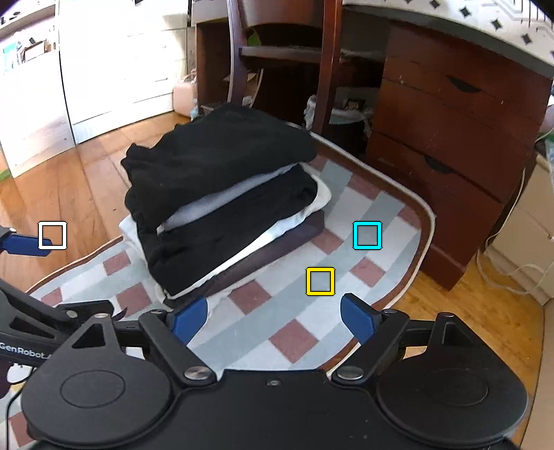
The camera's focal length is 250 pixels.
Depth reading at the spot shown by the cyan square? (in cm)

55.1

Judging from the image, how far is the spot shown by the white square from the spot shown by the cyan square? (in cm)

90.3

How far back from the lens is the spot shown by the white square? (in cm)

59.6

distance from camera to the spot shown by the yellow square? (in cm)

50.0

